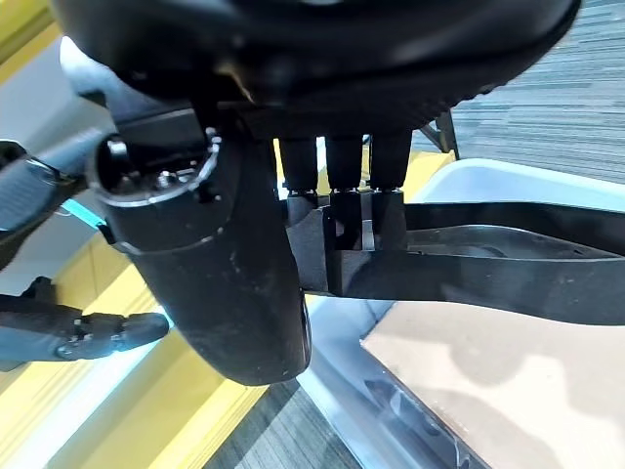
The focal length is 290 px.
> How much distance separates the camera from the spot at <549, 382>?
Around 13.4in.
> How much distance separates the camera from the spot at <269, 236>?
Around 2.6in.
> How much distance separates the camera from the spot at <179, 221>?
Around 2.0in.
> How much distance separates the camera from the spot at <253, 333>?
Around 2.9in.
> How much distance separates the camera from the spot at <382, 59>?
Around 1.8in.
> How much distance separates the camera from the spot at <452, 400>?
Around 15.0in.
